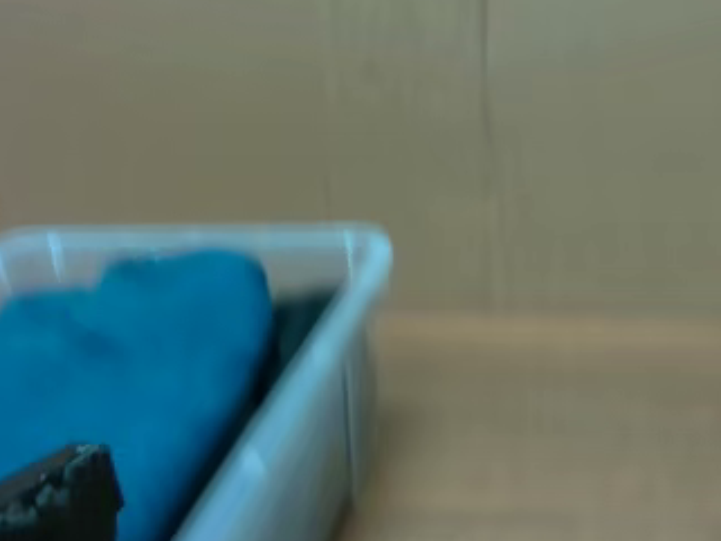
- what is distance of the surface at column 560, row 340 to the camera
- 59cm.
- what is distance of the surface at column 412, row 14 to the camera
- 59cm.
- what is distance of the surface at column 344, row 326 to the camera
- 37cm.
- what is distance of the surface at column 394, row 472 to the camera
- 47cm.
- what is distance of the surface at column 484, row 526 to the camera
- 41cm.
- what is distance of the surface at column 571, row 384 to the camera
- 53cm.
